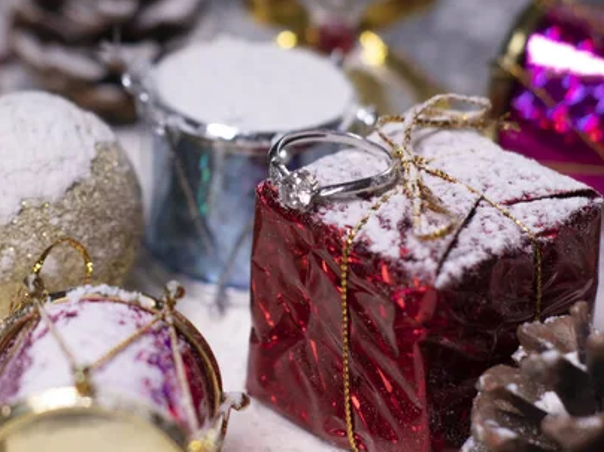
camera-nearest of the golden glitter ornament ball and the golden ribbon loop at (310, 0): golden glitter ornament ball
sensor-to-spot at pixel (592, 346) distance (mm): 199
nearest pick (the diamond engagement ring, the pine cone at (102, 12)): diamond engagement ring
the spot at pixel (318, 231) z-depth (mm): 219
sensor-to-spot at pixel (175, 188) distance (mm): 263
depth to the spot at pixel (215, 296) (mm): 265
